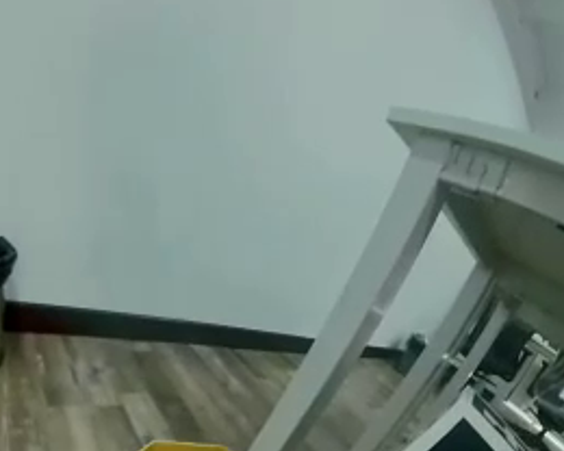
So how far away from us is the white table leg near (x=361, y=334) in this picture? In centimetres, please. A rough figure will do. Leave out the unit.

45

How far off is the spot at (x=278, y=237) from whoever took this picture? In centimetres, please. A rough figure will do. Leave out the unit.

134

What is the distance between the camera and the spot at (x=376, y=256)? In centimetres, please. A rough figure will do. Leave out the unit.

45

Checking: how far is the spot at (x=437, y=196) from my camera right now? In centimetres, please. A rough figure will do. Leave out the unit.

44

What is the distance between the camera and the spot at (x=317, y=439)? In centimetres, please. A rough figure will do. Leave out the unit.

94

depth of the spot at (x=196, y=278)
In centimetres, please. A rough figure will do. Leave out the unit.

113

